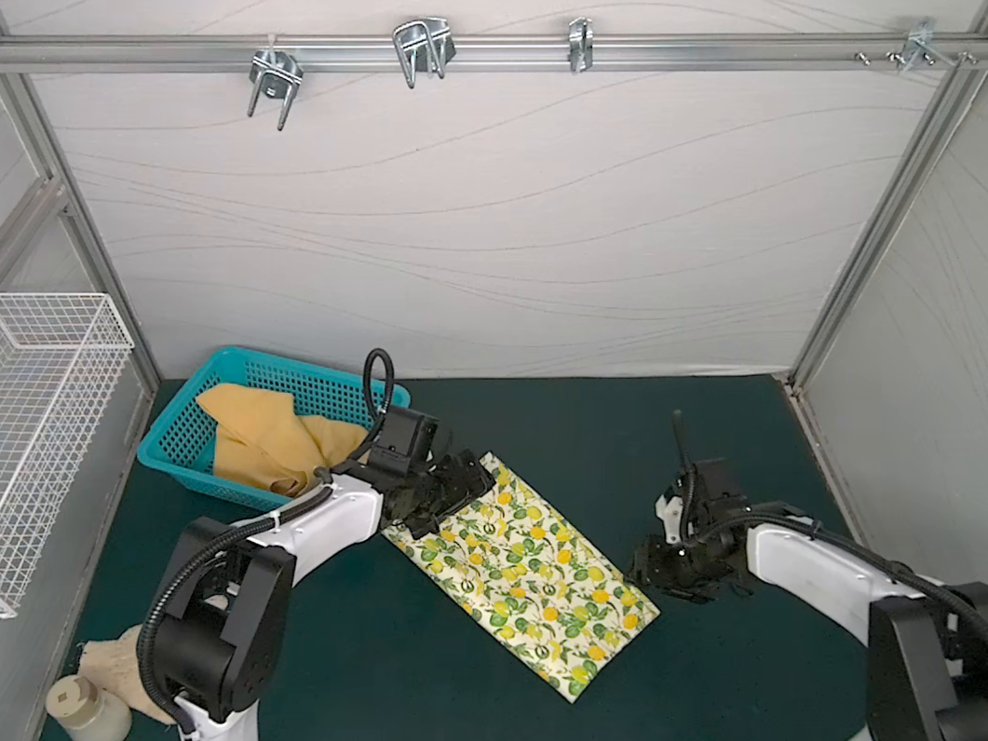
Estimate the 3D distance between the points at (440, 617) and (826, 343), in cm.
82.7
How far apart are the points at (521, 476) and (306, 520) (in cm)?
56.3
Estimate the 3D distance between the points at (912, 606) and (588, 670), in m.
0.456
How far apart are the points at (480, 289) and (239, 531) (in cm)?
69.8
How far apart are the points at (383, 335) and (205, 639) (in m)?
0.736
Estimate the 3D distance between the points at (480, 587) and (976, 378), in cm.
69.6
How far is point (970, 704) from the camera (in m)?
0.472
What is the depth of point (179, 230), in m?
1.029
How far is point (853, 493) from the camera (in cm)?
114.8
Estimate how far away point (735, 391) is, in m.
1.254
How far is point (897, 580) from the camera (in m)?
0.530
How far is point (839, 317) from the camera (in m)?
1.150
